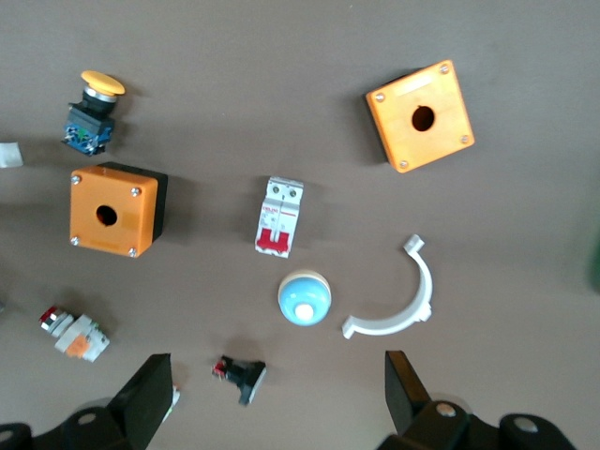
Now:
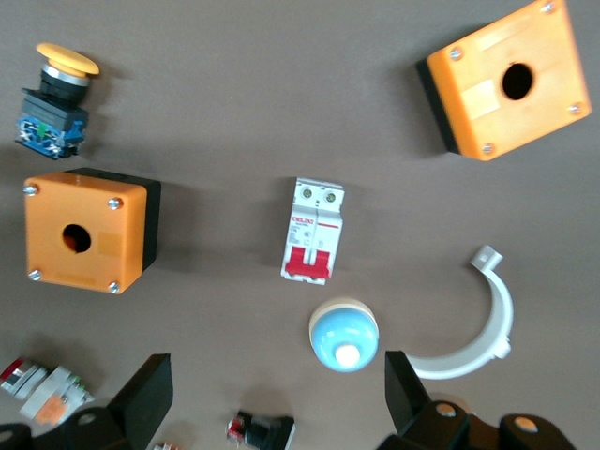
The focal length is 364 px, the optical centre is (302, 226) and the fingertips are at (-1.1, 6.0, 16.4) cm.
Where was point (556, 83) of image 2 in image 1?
[450, 122]
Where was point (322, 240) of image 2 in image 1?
[283, 224]
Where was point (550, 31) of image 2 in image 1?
[445, 86]
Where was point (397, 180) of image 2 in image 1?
[346, 181]
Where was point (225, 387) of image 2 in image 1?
[212, 337]
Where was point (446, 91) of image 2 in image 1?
[377, 121]
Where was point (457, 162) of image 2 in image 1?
[390, 170]
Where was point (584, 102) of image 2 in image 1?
[469, 135]
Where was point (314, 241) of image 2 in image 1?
[278, 225]
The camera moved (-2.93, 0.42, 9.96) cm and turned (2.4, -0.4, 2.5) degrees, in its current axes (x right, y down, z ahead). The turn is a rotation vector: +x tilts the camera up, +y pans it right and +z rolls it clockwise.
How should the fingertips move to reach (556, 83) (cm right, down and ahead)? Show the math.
In image 1: (450, 122)
Lens distortion: small
Corrected for the turn = (450, 122) rotated by (-2.4, 0.4, -2.5) degrees = (447, 132)
Shift in x = 447 - 556 = -109 px
Pixels from centre = 447 - 302 = 145 px
Depth = (focal length × move right - pixels from centre × move ahead) / shift = (364 × (-2.93) - 145 × 9.96) / (-109) = (-1066.52 - 1444.2) / (-109) = -2510.72 / (-109) = 23.0 cm
Right of the camera ≈ 16.3 cm
Down from the camera ≈ -9.1 cm
From the fingertips = (right, down, depth) - fingertips = (16.3, -9.1, 23.0) - (-1.1, 6.0, 16.4) = (17.4, -15.1, 6.6) cm
Would the fingertips close on that exact spot? no
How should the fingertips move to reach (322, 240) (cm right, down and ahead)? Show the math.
In image 1: (283, 224)
Lens distortion: small
Corrected for the turn = (283, 224) rotated by (-2.4, 0.4, -2.5) degrees = (286, 240)
Shift in x = 286 - 322 = -36 px
Pixels from centre = 286 - 302 = -16 px
Depth = (focal length × move right - pixels from centre × move ahead) / shift = (364 × (-2.93) - (-16) × 9.96) / (-36) = (-1066.52 - (-159.36)) / (-36) = -907.16 / (-36) = 25.2 cm
Right of the camera = (x - centre x) × depth / focal length = (322 - 302) × 25.2 / 364 = 1.4 cm
Down from the camera = (y - centre y) × depth / focal length = (240 - 226) × 25.2 / 364 = 1.0 cm
From the fingertips = (right, down, depth) - fingertips = (1.4, 1.0, 25.2) - (-1.1, 6.0, 16.4) = (2.5, -5.0, 8.8) cm
Would the fingertips close on that exact spot? no
